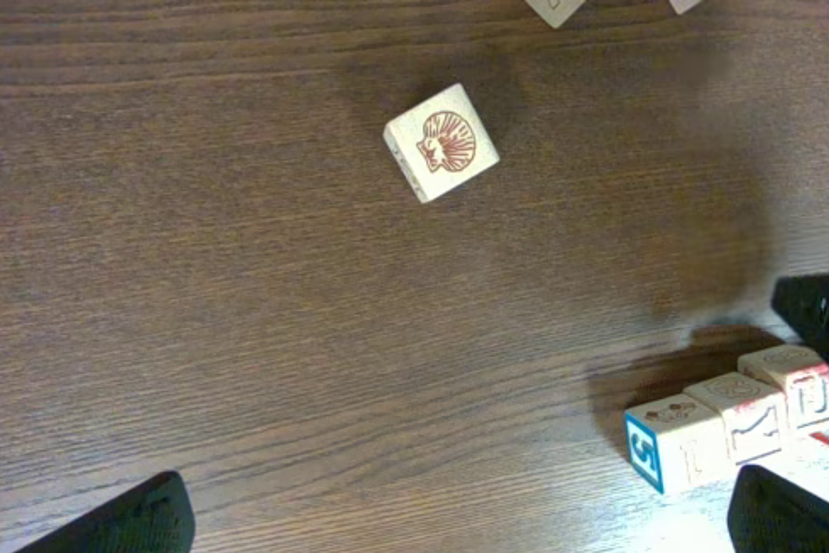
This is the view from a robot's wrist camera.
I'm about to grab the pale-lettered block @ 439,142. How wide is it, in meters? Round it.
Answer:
about 0.03 meters
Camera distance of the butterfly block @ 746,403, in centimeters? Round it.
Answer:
about 23 centimeters
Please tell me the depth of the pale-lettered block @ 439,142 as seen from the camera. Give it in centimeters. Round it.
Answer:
about 19 centimeters
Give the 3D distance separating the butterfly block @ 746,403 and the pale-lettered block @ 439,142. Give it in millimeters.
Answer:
about 165 millimeters
